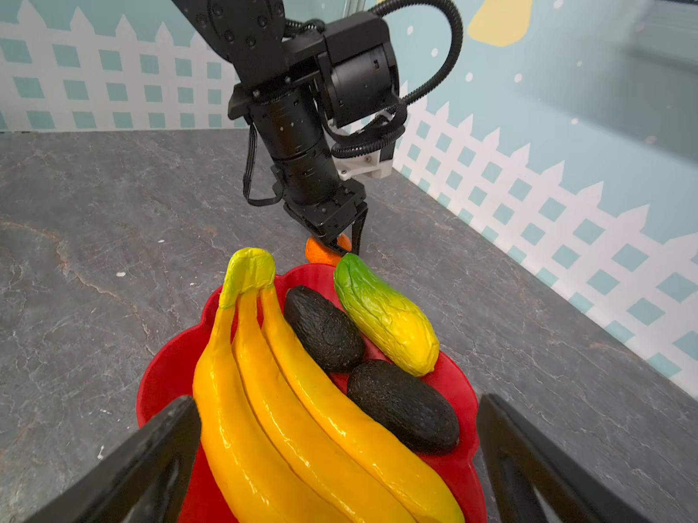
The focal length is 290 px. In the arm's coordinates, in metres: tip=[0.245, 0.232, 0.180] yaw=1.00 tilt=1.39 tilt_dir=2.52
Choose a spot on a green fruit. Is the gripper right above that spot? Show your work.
Green fruit: pixel (387, 316)
Where the gripper would land: (285, 518)
Offset right in the image ≈ 0.070 m
Offset up in the image ≈ 0.127 m
Image right, in the arm's axes = (cos(yaw), sin(yaw)) = (cos(1.00), sin(1.00)) = (0.540, 0.841)
Image up, in the arm's axes = (-sin(yaw), cos(yaw)) = (-0.841, 0.540)
Move = offset right × image right + offset up × image up = 0.070 × (0.540, 0.841) + 0.127 × (-0.841, 0.540) = (-0.069, 0.127) m
New position = tip + move = (0.245, 0.232) + (-0.069, 0.127) = (0.176, 0.359) m
Distance to move = √((-0.069)² + 0.127²) = 0.145 m
Lined up (within 0.02 m)? 0.145 ≥ 0.02, so no
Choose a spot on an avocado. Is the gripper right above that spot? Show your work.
Avocado: pixel (393, 396)
Where the gripper would land: (285, 518)
Offset right in the image ≈ 0.079 m
Offset up in the image ≈ 0.075 m
Image right, in the arm's axes = (cos(yaw), sin(yaw)) = (cos(1.00), sin(1.00)) = (0.540, 0.841)
Image up, in the arm's axes = (-sin(yaw), cos(yaw)) = (-0.841, 0.540)
Move = offset right × image right + offset up × image up = 0.079 × (0.540, 0.841) + 0.075 × (-0.841, 0.540) = (-0.020, 0.107) m
New position = tip + move = (0.245, 0.232) + (-0.020, 0.107) = (0.225, 0.339) m
Distance to move = √((-0.020)² + 0.107²) = 0.109 m
Lined up (within 0.02 m)? 0.109 ≥ 0.02, so no
